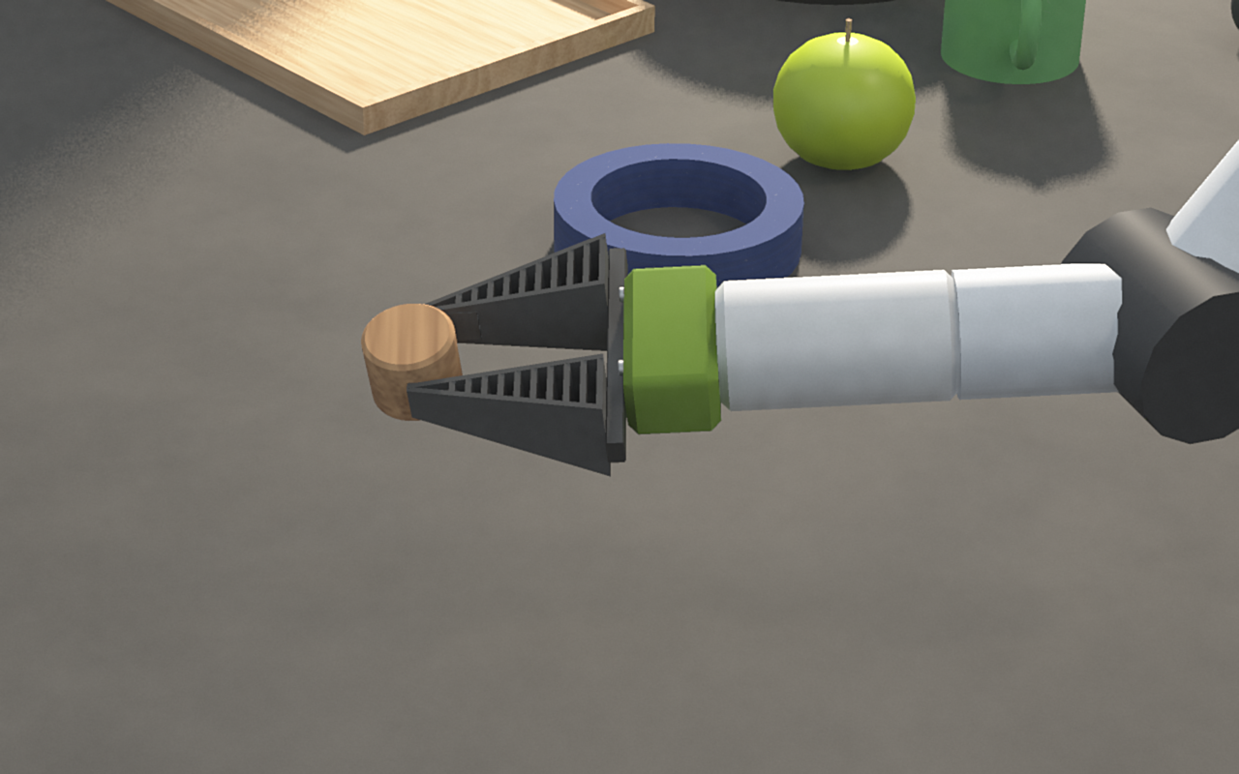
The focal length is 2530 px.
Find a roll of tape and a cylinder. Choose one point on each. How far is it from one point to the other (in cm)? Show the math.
Roll of tape: at (685, 187), depth ≈ 112.9 cm
Cylinder: at (407, 353), depth ≈ 83.0 cm
Gap in the image plane ≈ 12.6 cm
Depth gap = 112.9 - 83.0 = 29.9 cm
Straight-line distance = √(gap in the image plane² + depth gap²) = √(12.6² + 29.9²) = 32.4 cm
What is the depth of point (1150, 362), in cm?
79.4
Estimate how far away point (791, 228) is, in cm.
106.8
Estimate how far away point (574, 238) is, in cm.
106.6
